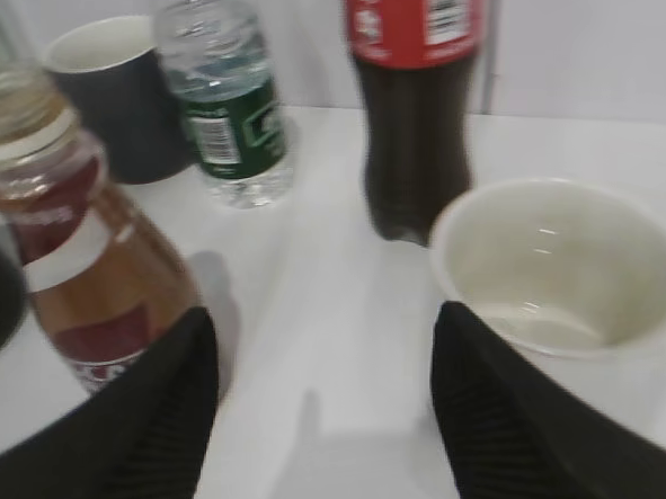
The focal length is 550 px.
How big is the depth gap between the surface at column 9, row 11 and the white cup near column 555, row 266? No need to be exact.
21 cm
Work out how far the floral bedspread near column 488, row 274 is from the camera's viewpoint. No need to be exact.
not visible
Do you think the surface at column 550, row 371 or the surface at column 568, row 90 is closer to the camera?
the surface at column 550, row 371
